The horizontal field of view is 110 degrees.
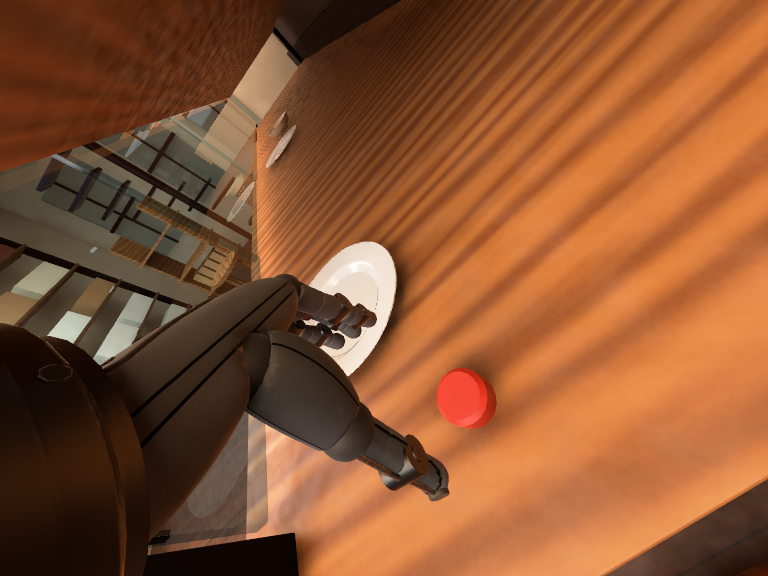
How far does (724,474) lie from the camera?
0.433 feet

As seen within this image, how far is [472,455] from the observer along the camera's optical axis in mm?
208

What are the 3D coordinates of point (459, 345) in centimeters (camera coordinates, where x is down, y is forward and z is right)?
(5.4, 25.6, 7.1)

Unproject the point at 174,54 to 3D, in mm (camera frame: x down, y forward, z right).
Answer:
(-521, 604, -468)

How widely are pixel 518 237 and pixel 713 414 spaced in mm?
174

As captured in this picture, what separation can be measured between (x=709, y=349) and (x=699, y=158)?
14.2cm

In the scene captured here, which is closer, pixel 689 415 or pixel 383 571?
pixel 689 415

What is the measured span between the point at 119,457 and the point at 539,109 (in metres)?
0.432

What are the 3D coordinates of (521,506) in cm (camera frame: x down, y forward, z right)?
(14.2, 17.6, 9.0)

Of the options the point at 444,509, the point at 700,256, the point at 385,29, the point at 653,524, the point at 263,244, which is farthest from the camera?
the point at 385,29

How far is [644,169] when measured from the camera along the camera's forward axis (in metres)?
0.217

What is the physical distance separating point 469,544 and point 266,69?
210.02 inches

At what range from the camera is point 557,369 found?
196mm

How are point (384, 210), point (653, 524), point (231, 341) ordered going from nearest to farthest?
point (231, 341), point (653, 524), point (384, 210)

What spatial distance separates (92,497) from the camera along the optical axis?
0.034 metres

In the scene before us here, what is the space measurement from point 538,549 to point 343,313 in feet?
0.604

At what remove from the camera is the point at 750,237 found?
0.530ft

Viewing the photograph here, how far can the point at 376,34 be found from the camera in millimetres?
1131

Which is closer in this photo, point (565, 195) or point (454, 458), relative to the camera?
point (454, 458)

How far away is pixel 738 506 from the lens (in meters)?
0.641

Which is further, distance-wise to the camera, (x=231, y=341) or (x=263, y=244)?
(x=263, y=244)

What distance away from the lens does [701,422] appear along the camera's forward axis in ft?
0.471

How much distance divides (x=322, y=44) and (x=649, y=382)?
10.172 ft
